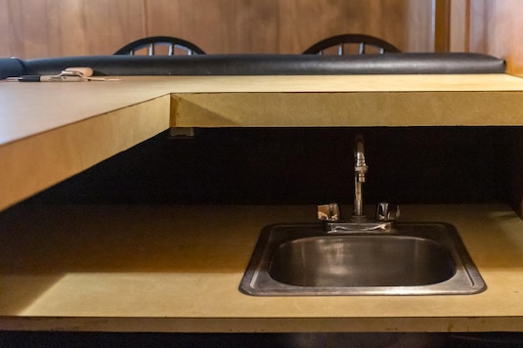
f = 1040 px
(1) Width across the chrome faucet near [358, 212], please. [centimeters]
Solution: 15.0 centimeters
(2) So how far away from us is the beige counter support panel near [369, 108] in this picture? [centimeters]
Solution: 170.9 centimeters
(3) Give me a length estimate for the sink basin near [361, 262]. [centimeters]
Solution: 41.0 centimeters
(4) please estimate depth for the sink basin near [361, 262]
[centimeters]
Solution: 191.6 centimeters
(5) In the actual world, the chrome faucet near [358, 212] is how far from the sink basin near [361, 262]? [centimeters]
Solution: 9.2 centimeters
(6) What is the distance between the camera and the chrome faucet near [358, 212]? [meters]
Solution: 1.925 meters
